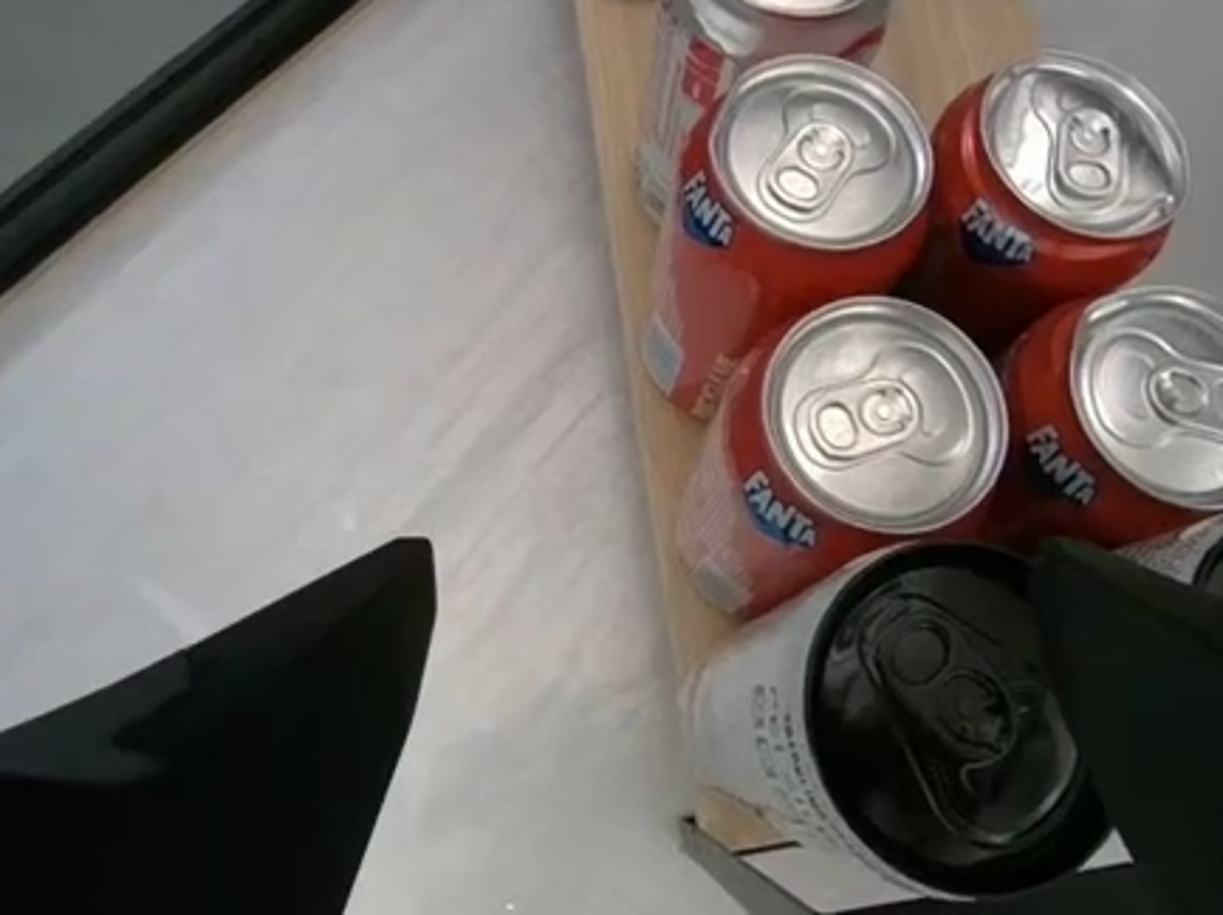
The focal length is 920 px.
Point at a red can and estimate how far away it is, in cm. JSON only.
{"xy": [806, 176], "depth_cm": 21.4}
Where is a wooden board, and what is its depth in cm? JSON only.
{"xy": [961, 26], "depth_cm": 39.0}
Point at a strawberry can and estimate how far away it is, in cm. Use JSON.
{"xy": [848, 464], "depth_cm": 19.3}
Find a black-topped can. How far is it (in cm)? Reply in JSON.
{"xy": [874, 721], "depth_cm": 14.4}
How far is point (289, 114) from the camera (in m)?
0.394
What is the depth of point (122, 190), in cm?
37.3
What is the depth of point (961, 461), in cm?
19.4
